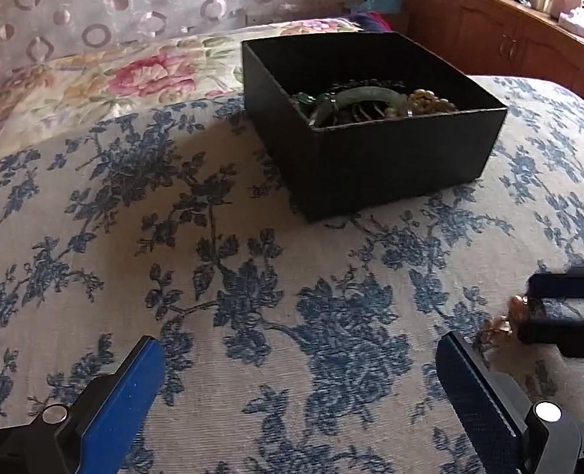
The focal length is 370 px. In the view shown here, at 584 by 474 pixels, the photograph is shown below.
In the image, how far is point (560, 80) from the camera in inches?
39.16

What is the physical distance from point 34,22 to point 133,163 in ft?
6.445

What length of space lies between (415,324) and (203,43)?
4.066 ft

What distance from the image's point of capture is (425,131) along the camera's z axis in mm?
166

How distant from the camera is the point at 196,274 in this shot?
16.8 cm

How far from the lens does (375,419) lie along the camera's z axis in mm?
125

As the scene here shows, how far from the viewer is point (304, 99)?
234 mm

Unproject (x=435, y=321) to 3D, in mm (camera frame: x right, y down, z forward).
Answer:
(65, 38, 153)

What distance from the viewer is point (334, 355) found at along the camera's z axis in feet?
0.470

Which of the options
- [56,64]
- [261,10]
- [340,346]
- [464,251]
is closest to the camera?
[340,346]

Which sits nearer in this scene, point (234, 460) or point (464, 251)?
point (234, 460)

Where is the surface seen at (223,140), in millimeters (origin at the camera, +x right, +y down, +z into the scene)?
(-47, -65, 239)

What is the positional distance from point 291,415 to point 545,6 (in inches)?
73.19

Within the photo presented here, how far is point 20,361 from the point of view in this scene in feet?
0.430

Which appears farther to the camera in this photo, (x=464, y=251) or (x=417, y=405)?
(x=464, y=251)

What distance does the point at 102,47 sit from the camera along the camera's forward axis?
1.592 m

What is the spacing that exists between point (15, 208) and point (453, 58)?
1.801 meters

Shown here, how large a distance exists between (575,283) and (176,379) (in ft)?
0.613

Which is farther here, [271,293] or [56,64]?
[56,64]

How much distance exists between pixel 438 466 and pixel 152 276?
0.496ft

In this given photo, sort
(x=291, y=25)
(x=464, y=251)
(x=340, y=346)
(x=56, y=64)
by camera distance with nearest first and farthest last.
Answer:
(x=340, y=346) → (x=464, y=251) → (x=56, y=64) → (x=291, y=25)

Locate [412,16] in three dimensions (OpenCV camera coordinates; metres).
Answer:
(0.632, -1.174, 1.605)

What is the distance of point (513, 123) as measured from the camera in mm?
276
